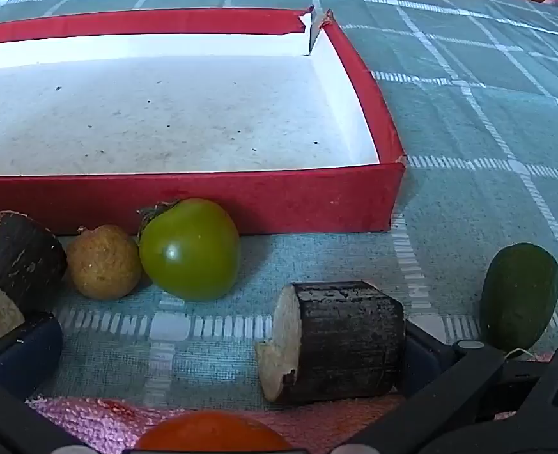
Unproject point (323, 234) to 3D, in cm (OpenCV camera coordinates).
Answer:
(1.8, 0.3, 19.4)

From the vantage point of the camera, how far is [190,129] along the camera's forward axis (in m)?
0.245

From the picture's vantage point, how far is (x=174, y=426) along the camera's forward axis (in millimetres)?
92

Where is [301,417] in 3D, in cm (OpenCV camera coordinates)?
(0.7, 5.2, 12.3)

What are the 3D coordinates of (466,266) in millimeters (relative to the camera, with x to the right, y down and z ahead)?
(78, 17, 187)

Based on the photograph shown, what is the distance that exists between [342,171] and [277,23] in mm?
185

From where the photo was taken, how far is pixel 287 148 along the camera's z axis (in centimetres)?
23.9

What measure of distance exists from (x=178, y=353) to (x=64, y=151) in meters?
0.131

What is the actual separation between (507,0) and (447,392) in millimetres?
687

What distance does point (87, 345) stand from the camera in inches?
5.69

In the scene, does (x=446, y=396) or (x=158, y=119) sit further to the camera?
(x=158, y=119)

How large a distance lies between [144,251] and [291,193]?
0.057m

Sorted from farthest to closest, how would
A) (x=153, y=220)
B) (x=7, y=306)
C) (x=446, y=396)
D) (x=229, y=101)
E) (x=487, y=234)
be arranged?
1. (x=229, y=101)
2. (x=487, y=234)
3. (x=153, y=220)
4. (x=7, y=306)
5. (x=446, y=396)

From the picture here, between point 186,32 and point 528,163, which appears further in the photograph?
point 186,32

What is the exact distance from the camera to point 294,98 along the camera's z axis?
0.277m

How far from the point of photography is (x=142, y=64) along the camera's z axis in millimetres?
296

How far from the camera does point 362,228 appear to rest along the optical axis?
0.639 ft

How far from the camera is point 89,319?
0.153 metres

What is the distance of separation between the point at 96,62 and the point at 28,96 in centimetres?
5.9

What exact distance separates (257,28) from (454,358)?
0.276 m

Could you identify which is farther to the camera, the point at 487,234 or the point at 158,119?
the point at 158,119

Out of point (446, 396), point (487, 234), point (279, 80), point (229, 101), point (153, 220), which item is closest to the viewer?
point (446, 396)

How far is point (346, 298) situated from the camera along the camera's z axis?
0.128 m
